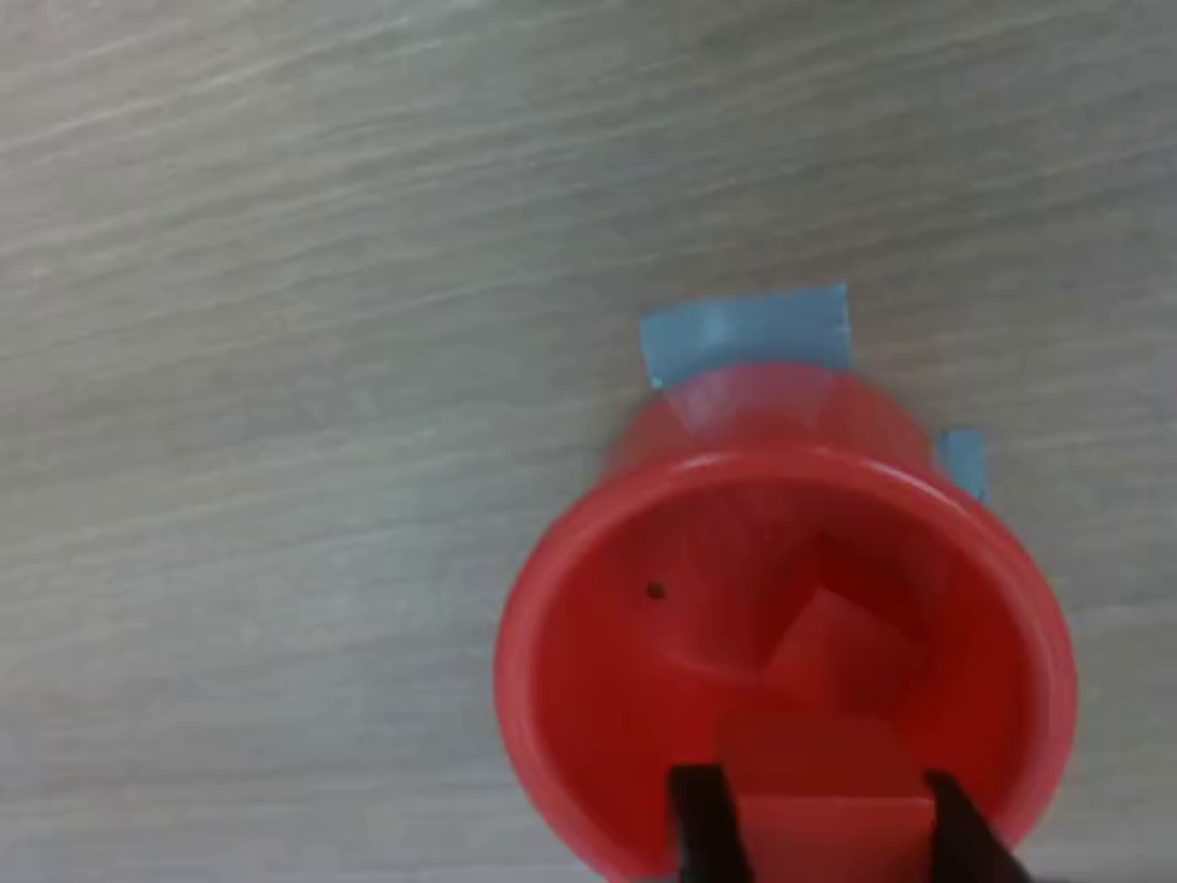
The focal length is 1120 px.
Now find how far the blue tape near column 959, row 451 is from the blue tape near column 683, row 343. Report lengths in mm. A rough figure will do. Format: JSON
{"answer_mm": 64}

